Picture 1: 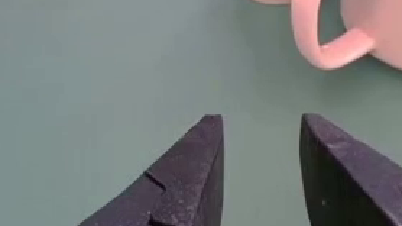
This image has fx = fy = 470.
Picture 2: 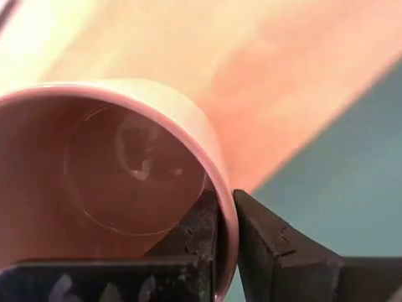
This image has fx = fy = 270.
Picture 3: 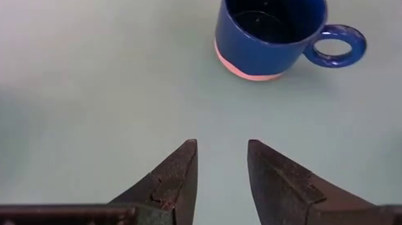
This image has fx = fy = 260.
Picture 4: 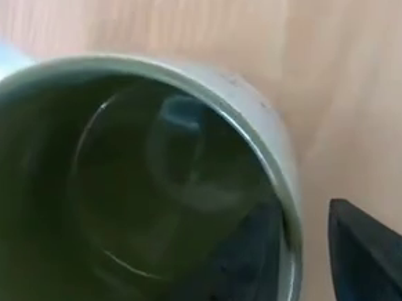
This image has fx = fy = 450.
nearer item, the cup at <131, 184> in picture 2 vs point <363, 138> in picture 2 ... cup at <131, 184> in picture 2
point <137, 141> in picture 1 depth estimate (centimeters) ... 25.0
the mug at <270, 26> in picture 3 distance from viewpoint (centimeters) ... 31.9
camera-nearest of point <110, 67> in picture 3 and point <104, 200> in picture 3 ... point <104, 200> in picture 3
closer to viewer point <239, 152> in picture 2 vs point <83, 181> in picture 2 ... point <83, 181> in picture 2
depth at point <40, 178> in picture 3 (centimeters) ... 27.9
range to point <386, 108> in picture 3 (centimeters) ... 33.2
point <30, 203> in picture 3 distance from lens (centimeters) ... 27.2
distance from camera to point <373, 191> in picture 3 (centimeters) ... 30.0
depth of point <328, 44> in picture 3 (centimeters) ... 35.4
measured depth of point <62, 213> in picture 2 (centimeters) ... 13.6
